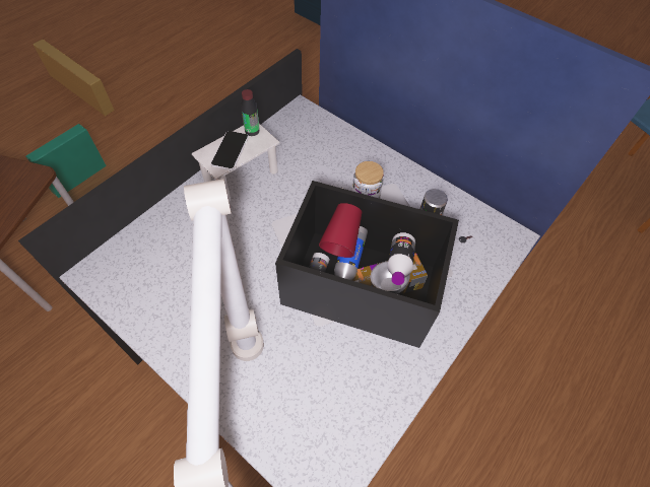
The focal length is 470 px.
Operator: Between the jar at (368, 179) and the cup at (342, 231), which is further from where the shot was taken?
Robot: jar
Operator: Would you say pixel (476, 356) is behind the bottle at (250, 114), depth-wise, from the camera's view? Yes or no?
Robot: yes
Operator: Which one is closer up, pixel (364, 485) or pixel (430, 198)?
Robot: pixel (364, 485)
Operator: So how far away from us is the phone at (230, 150) in this picture in m? Digits only.
Robot: 1.37
Operator: How far into the scene is pixel (402, 303), counting from the camera in m? Digits only.
Robot: 1.03
Operator: Camera distance of pixel (308, 155) in m? Digits only.
Robot: 1.54
